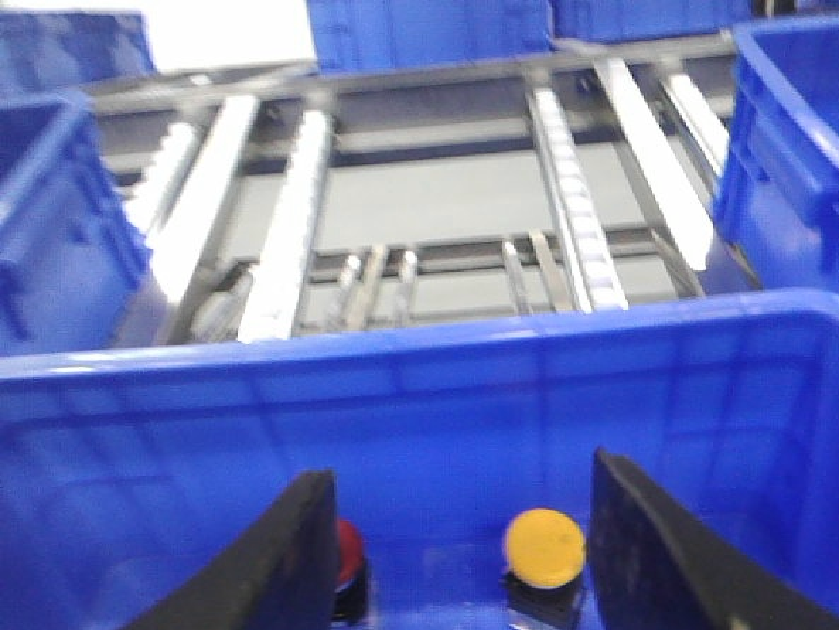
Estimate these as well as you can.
1. My fingers vs the yellow button at column 545, row 550: how far apart, left to right (centimetres)?
right: 4 centimeters
2. Lateral offset direction of the blue crate at column 426, row 384 relative to the TCP: left or right?
left
3. Tell me whether the jaws would still fall short of the yellow button at column 545, row 550 once pushed 32 centimeters along their axis.
nope
